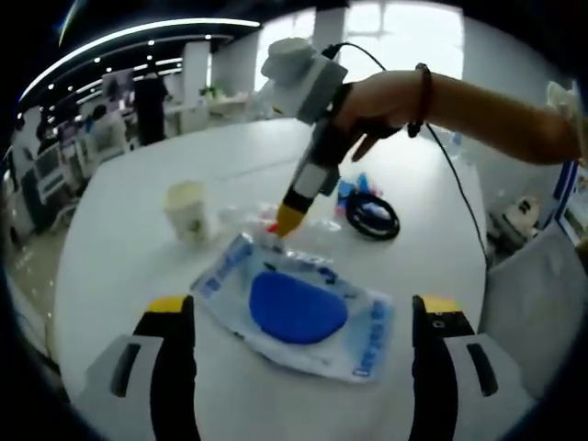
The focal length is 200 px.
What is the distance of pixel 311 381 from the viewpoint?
13.2 centimetres

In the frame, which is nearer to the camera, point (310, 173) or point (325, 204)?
point (310, 173)

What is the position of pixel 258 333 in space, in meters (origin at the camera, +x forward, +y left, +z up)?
(0.156, 0.041, -0.112)

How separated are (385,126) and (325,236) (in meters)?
0.19

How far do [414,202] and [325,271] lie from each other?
33.1 centimetres

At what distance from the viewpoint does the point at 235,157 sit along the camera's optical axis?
53.8 cm

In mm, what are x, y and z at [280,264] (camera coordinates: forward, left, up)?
(238, 27, -61)

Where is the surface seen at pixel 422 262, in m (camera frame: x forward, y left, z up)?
(0.268, -0.195, -0.077)

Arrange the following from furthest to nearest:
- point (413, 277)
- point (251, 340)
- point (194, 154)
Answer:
point (194, 154) > point (413, 277) > point (251, 340)

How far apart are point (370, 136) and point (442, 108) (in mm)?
84

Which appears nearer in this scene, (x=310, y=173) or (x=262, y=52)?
(x=310, y=173)

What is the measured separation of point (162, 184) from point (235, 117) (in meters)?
2.82

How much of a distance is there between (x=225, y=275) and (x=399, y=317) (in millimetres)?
215

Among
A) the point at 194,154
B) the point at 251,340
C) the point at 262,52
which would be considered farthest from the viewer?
the point at 262,52

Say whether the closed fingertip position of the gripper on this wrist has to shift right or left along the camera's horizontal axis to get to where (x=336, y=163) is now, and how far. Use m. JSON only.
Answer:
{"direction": "right", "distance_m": 0.032}

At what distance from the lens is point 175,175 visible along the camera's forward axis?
42.7 cm

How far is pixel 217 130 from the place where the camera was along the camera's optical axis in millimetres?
842

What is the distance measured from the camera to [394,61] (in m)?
1.67

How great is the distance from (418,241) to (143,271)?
1.474 ft

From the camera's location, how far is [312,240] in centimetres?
29.2

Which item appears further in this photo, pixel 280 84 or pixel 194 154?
pixel 194 154

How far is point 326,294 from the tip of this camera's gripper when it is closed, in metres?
0.09

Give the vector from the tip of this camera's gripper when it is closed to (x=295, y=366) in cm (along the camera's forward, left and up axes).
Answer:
(0.8, 0.3, -8.0)

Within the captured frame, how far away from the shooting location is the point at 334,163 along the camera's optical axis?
0.16 m

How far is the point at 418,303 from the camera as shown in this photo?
87 millimetres

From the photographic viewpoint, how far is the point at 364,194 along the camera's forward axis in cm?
35.2

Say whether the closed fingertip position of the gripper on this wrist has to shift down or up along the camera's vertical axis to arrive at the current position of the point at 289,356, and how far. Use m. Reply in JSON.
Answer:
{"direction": "down", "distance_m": 0.075}
